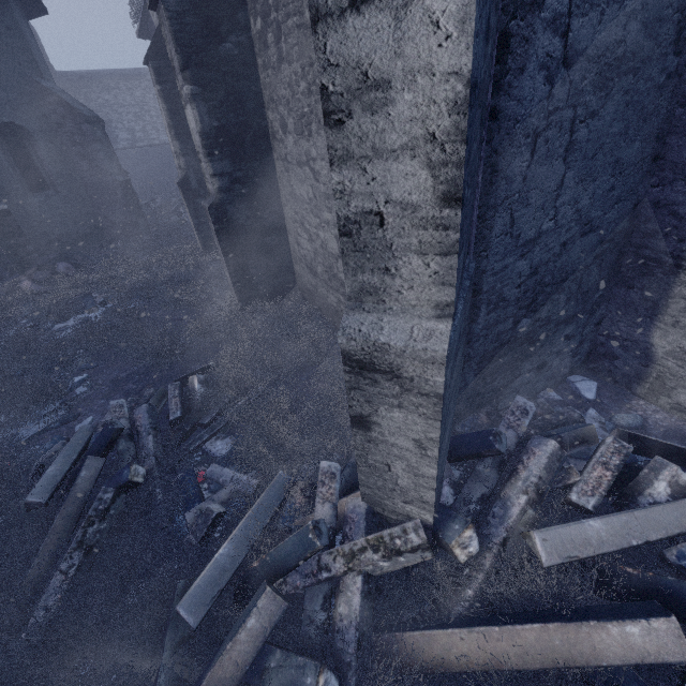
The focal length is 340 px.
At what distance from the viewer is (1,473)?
161 inches

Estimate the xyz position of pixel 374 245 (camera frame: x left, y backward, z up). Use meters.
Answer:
(-0.16, -1.74, 0.49)

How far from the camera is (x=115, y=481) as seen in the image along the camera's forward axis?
347 cm

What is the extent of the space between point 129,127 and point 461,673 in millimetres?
41598

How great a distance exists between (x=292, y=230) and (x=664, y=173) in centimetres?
492

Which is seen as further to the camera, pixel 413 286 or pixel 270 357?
pixel 270 357

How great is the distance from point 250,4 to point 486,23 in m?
4.83

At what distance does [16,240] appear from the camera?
9.13 metres

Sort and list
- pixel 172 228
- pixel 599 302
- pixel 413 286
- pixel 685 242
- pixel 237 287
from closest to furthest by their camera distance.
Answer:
pixel 413 286 < pixel 685 242 < pixel 599 302 < pixel 237 287 < pixel 172 228

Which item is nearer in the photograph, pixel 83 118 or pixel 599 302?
pixel 599 302

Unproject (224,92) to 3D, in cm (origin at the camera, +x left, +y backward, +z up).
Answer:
(172, -498, 363)

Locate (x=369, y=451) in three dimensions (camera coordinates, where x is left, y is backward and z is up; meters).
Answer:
(-0.19, -2.46, -0.78)

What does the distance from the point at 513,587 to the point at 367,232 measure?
8.91 ft

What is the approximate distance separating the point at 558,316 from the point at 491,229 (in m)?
1.77

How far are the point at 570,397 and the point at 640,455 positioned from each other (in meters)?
1.04

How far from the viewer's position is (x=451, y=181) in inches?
57.2

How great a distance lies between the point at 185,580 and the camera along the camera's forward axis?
2.71 metres

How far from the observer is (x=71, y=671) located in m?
2.52

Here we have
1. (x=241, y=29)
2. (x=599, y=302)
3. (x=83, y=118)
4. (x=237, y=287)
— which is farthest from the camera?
(x=83, y=118)

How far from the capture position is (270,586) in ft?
7.85

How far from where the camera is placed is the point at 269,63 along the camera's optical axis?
4.65 metres

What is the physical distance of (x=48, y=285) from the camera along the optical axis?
30.0ft

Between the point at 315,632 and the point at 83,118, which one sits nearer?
the point at 315,632
